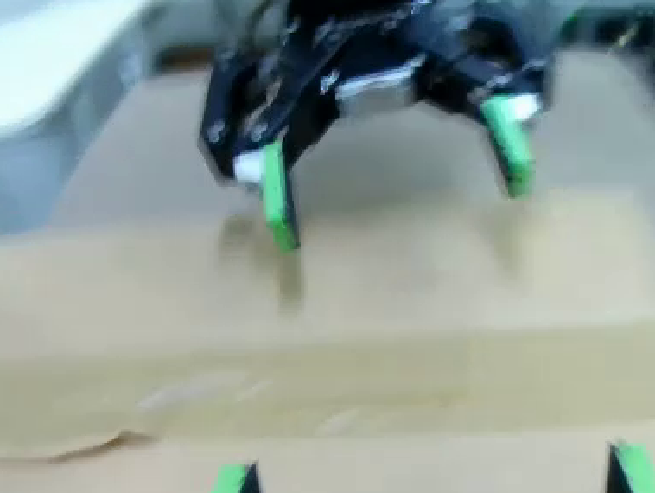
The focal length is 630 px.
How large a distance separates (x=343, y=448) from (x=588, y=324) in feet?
0.364

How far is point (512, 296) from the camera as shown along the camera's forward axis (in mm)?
250

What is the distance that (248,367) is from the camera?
237mm

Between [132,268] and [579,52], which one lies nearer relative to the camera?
[132,268]

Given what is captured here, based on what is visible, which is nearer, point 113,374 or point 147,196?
point 113,374

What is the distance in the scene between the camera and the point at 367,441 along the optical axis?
0.204 m

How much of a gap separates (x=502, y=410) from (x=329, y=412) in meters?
0.061

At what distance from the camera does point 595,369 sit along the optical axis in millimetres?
217

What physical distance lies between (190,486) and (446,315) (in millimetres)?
119

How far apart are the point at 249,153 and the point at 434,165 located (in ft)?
0.970

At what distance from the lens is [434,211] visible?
300 millimetres

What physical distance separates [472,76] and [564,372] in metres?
0.133

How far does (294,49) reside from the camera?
278 millimetres

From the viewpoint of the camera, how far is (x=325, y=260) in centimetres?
28.1

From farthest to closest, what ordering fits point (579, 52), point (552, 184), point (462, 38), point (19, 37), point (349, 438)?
1. point (19, 37)
2. point (579, 52)
3. point (552, 184)
4. point (462, 38)
5. point (349, 438)

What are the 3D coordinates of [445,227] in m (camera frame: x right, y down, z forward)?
(0.055, -0.009, 0.290)

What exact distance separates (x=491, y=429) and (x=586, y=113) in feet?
1.534

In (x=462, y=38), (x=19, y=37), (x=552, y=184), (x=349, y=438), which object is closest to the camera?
(x=349, y=438)

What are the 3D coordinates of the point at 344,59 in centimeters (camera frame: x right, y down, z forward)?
(0.7, -8.5, 27.9)

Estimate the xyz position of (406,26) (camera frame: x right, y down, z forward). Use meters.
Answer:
(0.035, -0.102, 0.277)

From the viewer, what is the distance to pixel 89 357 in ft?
0.820

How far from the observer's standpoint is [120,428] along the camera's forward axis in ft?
0.720

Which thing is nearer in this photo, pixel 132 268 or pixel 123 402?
pixel 123 402
